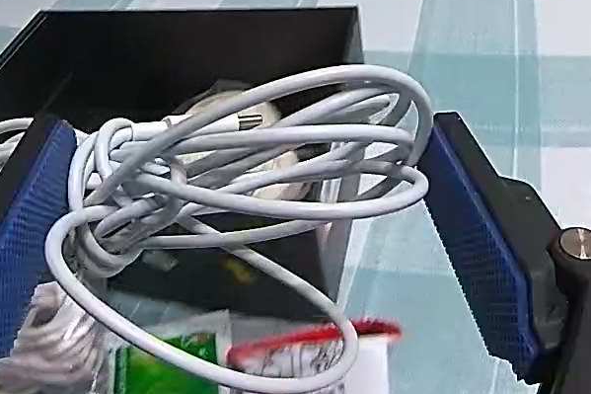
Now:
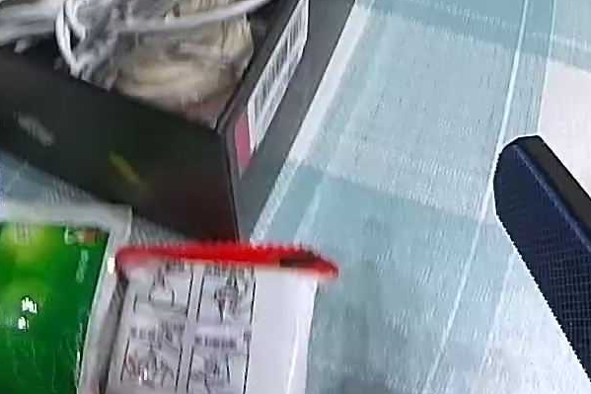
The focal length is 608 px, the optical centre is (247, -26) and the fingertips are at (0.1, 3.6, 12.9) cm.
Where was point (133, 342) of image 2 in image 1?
out of view
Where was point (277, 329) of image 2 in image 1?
[363, 378]
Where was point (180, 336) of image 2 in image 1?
out of view
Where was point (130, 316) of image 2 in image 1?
[250, 391]
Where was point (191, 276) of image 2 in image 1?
[291, 354]
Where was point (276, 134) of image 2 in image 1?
[336, 243]
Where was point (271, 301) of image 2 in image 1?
[355, 359]
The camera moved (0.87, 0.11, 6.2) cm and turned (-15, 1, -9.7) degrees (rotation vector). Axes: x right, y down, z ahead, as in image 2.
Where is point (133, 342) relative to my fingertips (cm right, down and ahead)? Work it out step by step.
Same point in image 1: out of view, so can't triangulate
Estimated depth ≈ 13.0 cm
Right of the camera ≈ -2.9 cm
Down from the camera ≈ 9.2 cm
Offset = (right, down, depth) - fingertips = (-2.9, 9.2, 13.0) - (0.1, 3.6, 12.9) = (-3.0, 5.6, 0.1) cm
Between the fingers? no
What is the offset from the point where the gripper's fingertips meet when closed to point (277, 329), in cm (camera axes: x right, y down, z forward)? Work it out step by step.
Same point in image 1: (363, 378)
Lens distortion: too large to triangulate
Estimated depth ≈ 13.2 cm
Right of the camera ≈ 0.7 cm
Down from the camera ≈ 8.8 cm
Offset = (right, down, depth) - fingertips = (0.7, 8.8, 13.2) - (0.1, 3.6, 12.9) = (0.6, 5.2, 0.3) cm
Between the fingers? no
